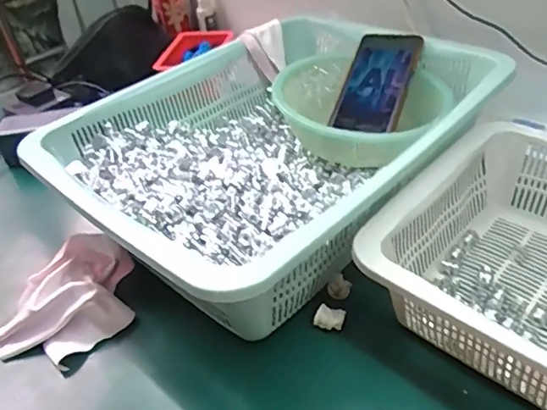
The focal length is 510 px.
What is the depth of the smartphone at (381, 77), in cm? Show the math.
Edges: (394, 34), (360, 131)
Actual size across the line of sight ≈ 11.6 cm
Size in the image = √((394 − 360)² + (131 − 34)²) = 103 px
Distance from the camera = focal length × actual size / size in the image = 510 × 11.6 / 103 = 57.4 cm
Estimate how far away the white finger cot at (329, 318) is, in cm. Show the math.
Edges: (314, 314), (343, 324)
Actual size across the line of sight ≈ 2.5 cm
Size in the image = √((343 − 314)² + (324 − 314)²) = 31 px
Distance from the camera = focal length × actual size / size in the image = 510 × 2.5 / 31 = 41.1 cm
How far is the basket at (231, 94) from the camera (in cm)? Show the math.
Edges: (492, 50), (236, 334)
Actual size across the line of sight ≈ 39.5 cm
Size in the image = √((492 − 236)² + (334 − 50)²) = 382 px
Distance from the camera = focal length × actual size / size in the image = 510 × 39.5 / 382 = 52.7 cm
